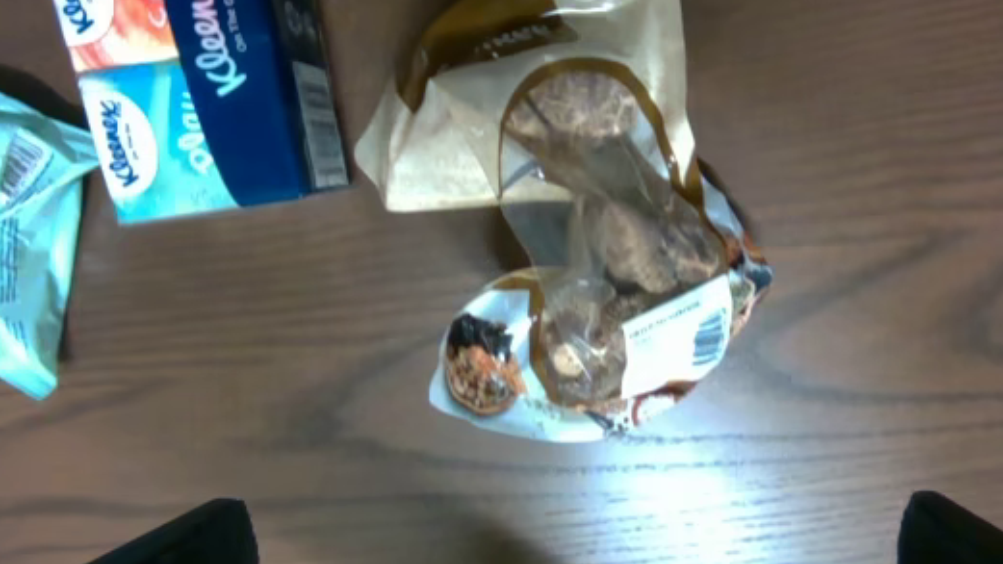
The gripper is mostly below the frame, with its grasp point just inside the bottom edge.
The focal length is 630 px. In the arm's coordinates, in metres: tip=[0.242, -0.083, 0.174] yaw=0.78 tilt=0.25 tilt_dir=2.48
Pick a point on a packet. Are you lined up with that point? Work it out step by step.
Packet: pixel (12, 158)
Spot straight below the gripper: (560, 344)
Error right in the image ≈ -0.220 m
Error up in the image ≈ 0.062 m
Image right, in the arm's axes = (cos(yaw), sin(yaw)) = (cos(0.78), sin(0.78)) = (0.711, 0.703)
Image up, in the arm's axes = (-sin(yaw), cos(yaw)) = (-0.703, 0.711)
Move = error right · image right + error up · image up = -0.220 · (0.711, 0.703) + 0.062 · (-0.703, 0.711) = (-0.200, -0.111) m
New position = tip + move = (0.242, -0.083) + (-0.200, -0.111) = (0.042, -0.194) m
Length of the move = √((-0.200)² + (-0.111)²) = 0.229 m
Lined up (within 0.02 m)? 0.229 ≥ 0.02, so no
